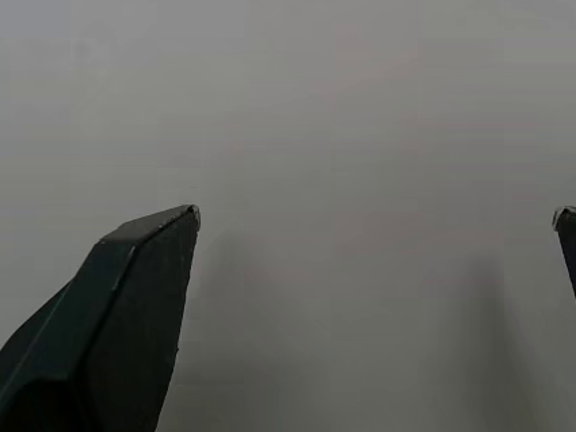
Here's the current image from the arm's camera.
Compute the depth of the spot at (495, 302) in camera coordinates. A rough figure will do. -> 119mm
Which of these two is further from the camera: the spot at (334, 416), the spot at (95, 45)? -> the spot at (95, 45)
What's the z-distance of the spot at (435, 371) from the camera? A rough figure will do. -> 110mm
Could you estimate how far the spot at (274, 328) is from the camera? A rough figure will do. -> 109mm
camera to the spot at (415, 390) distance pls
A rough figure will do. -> 108mm
